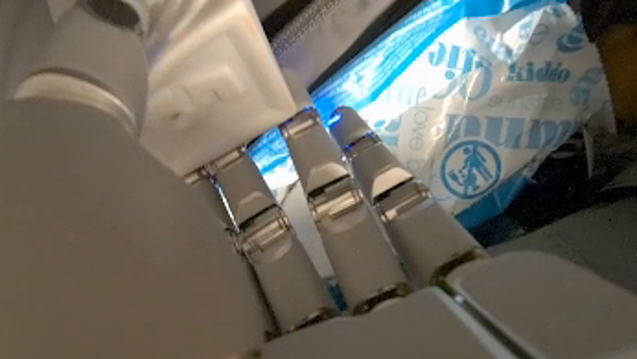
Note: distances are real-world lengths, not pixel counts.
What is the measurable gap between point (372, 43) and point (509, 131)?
0.272 feet

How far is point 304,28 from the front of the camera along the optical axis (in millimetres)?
170

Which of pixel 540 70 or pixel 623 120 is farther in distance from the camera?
pixel 623 120

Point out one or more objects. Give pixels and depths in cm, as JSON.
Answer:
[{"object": "white block", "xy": [173, 17], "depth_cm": 11.6}]

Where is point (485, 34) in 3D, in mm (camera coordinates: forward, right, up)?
(194, 69, 56)

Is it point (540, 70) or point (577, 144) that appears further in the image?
point (577, 144)

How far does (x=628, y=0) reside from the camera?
23.5cm

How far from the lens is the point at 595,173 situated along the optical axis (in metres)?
0.249

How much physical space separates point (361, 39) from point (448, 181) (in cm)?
8.3

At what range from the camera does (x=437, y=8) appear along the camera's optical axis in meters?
0.182

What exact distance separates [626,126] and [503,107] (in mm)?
80

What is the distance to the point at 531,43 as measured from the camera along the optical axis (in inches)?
7.82

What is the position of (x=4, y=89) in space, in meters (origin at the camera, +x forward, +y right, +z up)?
(0.123, -0.102, 0.027)

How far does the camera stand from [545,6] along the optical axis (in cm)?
18.3

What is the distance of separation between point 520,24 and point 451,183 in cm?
7.1

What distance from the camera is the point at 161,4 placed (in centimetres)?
11.5

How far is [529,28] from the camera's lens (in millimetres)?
190
